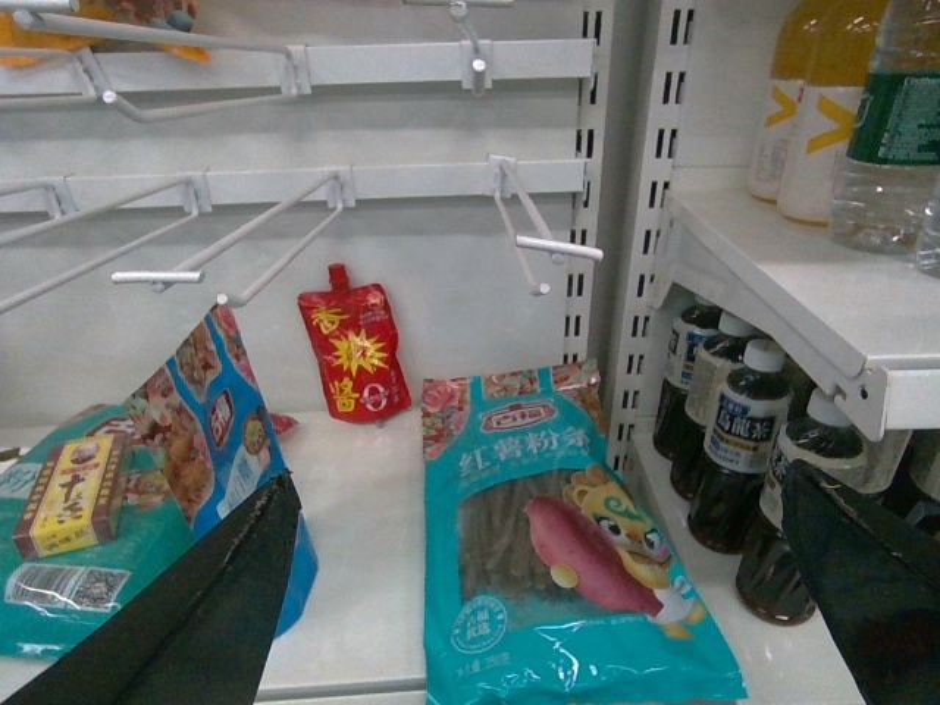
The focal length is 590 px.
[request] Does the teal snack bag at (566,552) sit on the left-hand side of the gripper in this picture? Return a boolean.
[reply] False
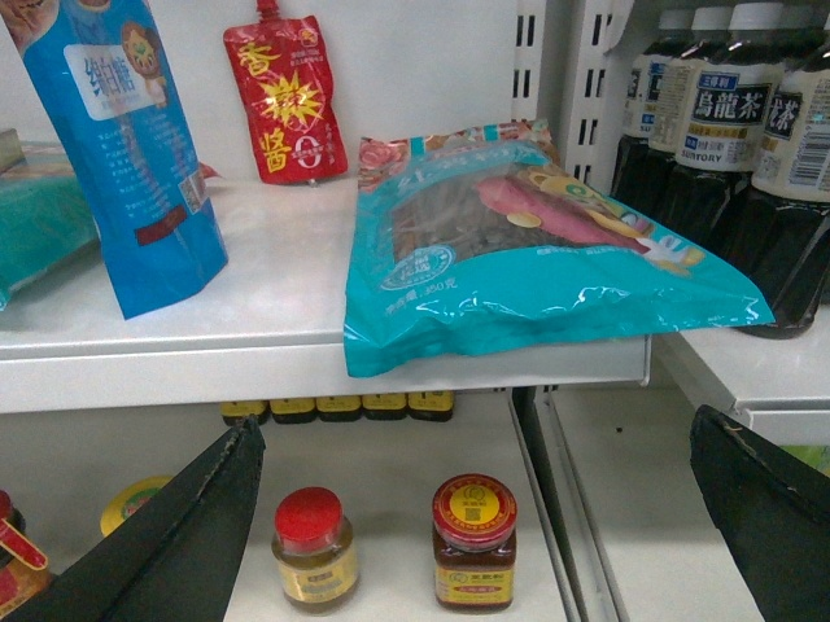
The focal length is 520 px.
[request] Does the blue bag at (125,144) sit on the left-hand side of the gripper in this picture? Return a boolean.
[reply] True
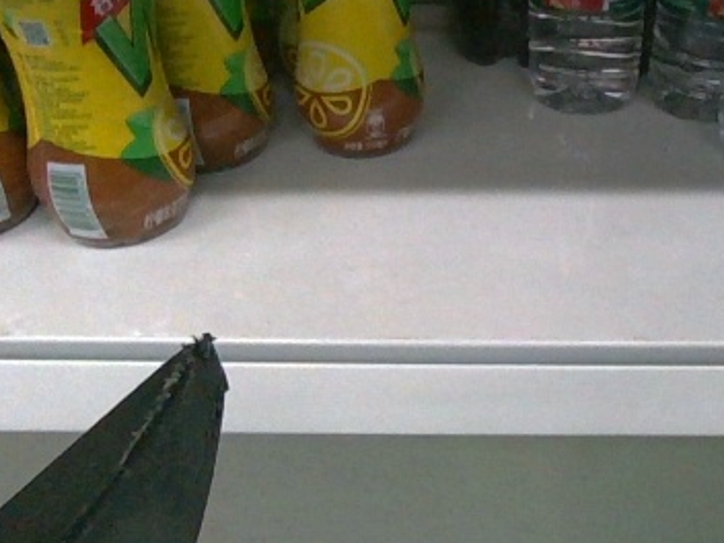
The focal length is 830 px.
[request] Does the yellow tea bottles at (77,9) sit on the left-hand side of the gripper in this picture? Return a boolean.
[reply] True
